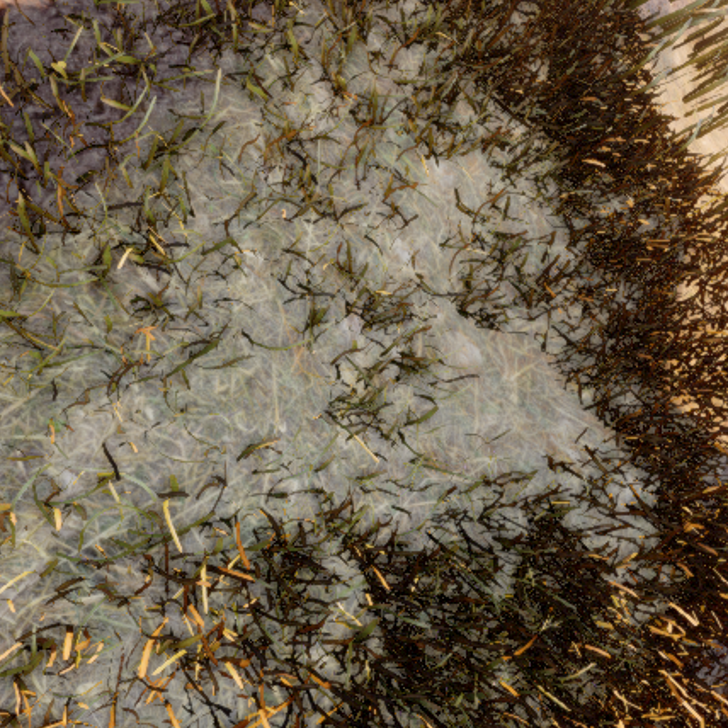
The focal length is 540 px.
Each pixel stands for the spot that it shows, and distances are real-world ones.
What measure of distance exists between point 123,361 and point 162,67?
7.00 ft

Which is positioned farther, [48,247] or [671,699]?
[671,699]

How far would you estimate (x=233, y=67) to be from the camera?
3.81 meters

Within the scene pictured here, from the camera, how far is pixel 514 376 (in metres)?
5.07

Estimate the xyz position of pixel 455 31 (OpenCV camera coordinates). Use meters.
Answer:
(0.77, -2.89, 4.76)

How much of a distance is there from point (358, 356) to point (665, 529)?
10.4 ft

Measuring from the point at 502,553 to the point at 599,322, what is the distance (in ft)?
8.48

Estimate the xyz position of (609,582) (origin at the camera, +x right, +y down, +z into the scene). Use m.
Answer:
(1.94, 1.74, 4.55)

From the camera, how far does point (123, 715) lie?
99.2 inches

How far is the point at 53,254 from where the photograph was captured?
9.38 ft

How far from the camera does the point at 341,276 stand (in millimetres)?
3998

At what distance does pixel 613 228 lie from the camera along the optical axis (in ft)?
20.8

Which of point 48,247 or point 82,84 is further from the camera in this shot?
point 82,84

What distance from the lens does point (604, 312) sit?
6.12 metres

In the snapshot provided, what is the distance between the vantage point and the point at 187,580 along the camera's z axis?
2519mm

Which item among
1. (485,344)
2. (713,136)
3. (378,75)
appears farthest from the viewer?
(713,136)

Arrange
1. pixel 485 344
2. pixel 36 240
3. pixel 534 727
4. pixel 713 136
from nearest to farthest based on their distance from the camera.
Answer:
pixel 36 240
pixel 534 727
pixel 485 344
pixel 713 136

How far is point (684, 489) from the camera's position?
18.1 ft

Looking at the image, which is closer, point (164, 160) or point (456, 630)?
point (164, 160)

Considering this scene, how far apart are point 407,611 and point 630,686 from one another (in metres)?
2.45

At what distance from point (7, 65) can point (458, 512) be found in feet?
12.7

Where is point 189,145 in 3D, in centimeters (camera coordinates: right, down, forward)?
(-115, -143, 346)

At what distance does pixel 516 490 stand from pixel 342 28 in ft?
13.3
